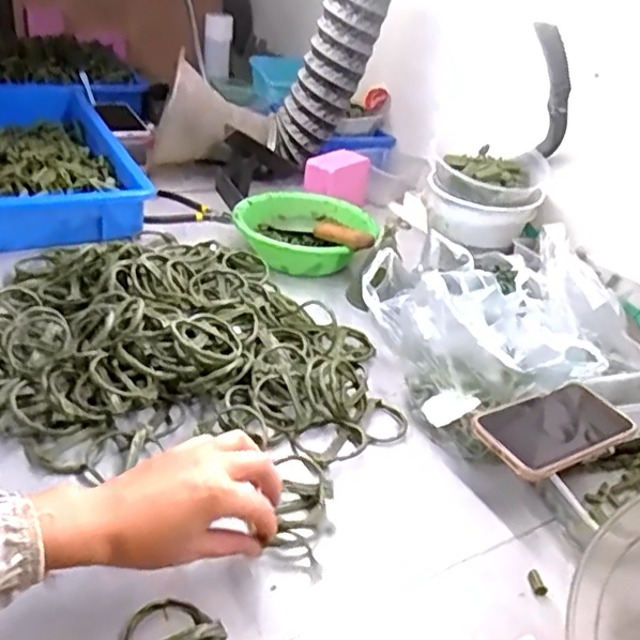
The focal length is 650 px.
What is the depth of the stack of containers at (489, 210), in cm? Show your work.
Edge pixels: (426, 198), (544, 198)
Real size ≈ 17.6 cm
Apparent size = 544 - 426 = 118 px
Depth = focal length × real size / apparent size = 650 × 17.6 / 118 = 96.9 cm
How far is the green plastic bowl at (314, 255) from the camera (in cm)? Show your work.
Edge pixels: (232, 213), (378, 234)
Real size ≈ 21.3 cm
Apparent size = √((378 - 232)² + (234 - 213)²) = 148 px
Depth = focal length × real size / apparent size = 650 × 21.3 / 148 = 93.5 cm
